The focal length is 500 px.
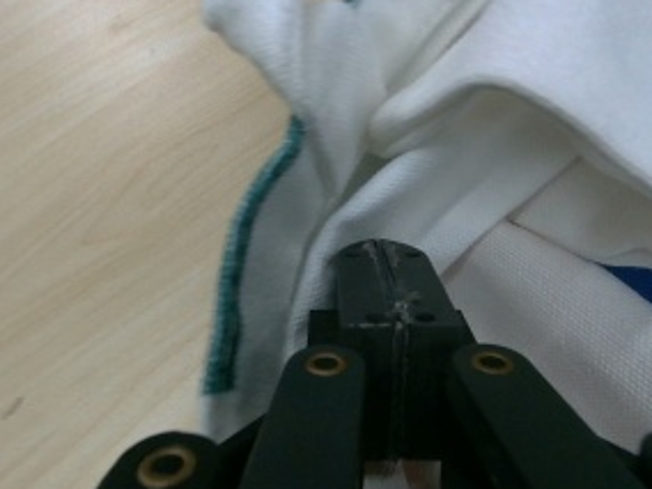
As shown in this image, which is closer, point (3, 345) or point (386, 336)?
point (386, 336)

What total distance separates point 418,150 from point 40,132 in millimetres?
175

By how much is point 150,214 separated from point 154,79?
2.51 inches

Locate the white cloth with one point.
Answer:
(356, 203)

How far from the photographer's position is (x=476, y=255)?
151mm

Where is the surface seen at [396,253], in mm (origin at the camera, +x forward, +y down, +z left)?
(114, 2, -16)

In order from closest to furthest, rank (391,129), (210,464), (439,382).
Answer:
(210,464) < (439,382) < (391,129)

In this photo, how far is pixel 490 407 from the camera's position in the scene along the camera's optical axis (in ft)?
0.201

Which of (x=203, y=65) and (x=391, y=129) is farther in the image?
(x=203, y=65)

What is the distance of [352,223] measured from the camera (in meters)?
0.120

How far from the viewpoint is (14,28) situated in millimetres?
237

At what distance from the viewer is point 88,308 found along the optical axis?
0.607 feet

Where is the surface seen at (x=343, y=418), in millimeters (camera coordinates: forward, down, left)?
(60, 21, -2)

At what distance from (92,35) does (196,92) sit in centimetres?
6.4

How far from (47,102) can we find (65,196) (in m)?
0.049

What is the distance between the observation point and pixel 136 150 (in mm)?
206

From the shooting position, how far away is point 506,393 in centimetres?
6.4

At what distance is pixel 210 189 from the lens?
195 mm
